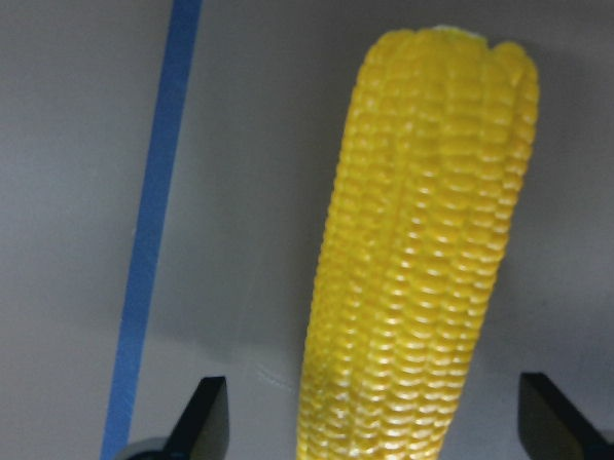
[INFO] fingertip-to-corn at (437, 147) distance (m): 0.089
